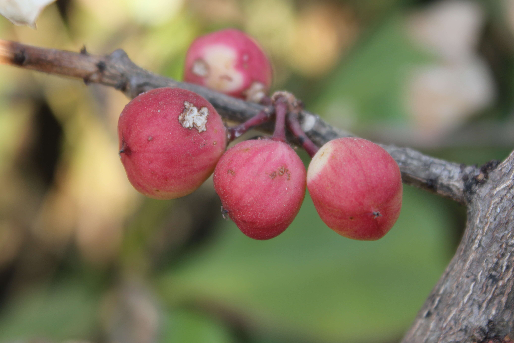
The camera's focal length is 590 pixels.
**Question:** What depth would a depth sensor at the camera report for the cluster of berries at (x=255, y=165)? Answer in cm. Don't use digits.
**Answer:** Six centimetres.

**Question:** What is the length of the cluster of berries at (x=255, y=165) at its widest or tallest, whichever is longer? Answer in cm. Don't use digits.
**Answer:** Three centimetres.

**Question:** Estimate how far from the lens the red fruit at (x=170, y=141) is. Answer in cm. Don't use digits.
**Answer:** Six centimetres.

**Question:** need width of the red fruit at (x=170, y=141)
Answer in cm. Don't use digits.
**Answer:** One centimetre.

